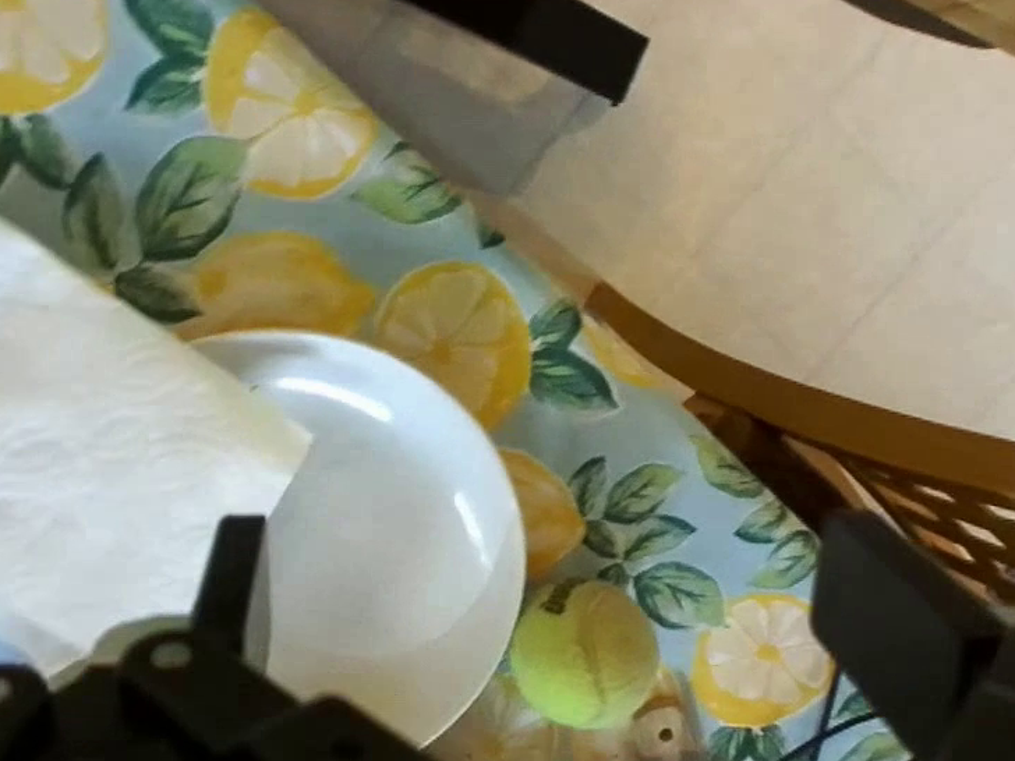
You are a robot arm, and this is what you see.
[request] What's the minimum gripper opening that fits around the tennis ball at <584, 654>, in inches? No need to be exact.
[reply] Maybe 3 in.
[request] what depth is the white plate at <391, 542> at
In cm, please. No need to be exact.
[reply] The camera is 46 cm from the white plate at <391, 542>.
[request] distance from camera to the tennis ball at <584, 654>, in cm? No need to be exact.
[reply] That's 45 cm.
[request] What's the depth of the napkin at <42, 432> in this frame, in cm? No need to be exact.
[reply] It's roughly 40 cm from the lens.
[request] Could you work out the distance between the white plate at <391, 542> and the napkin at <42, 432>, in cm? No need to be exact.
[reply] Around 16 cm, point to point.
